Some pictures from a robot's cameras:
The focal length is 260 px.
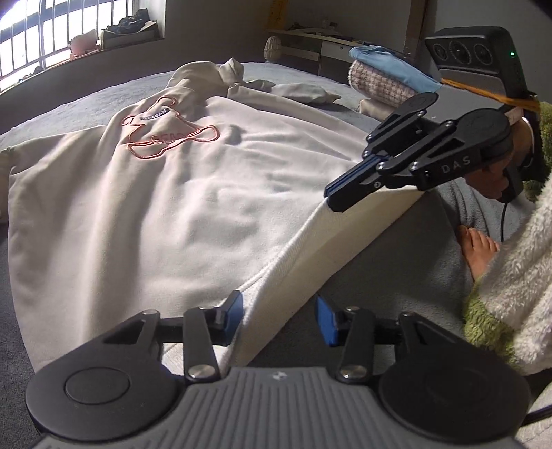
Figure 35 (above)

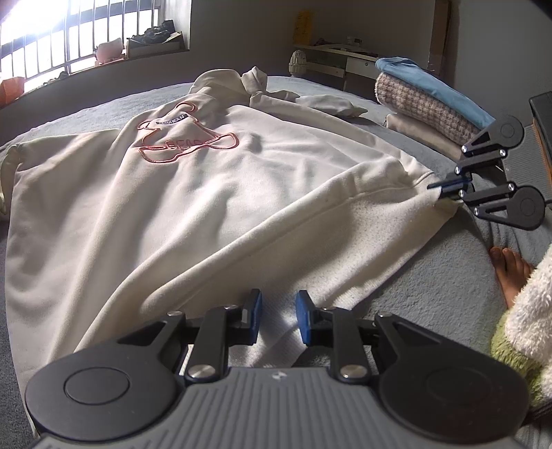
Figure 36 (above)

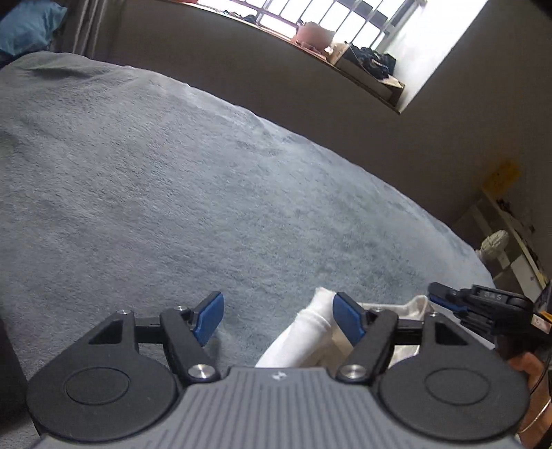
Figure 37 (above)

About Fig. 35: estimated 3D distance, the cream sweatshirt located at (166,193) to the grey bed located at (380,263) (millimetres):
218
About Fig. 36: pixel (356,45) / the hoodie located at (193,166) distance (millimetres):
1793
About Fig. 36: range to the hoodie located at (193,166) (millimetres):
274
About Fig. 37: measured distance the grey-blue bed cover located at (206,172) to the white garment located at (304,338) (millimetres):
199
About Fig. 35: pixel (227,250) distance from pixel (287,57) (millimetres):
1607
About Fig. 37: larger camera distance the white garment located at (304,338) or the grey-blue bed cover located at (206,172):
grey-blue bed cover
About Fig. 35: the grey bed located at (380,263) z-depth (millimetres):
221
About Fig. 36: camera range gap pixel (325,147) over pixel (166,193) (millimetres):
99
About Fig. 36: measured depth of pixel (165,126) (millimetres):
328
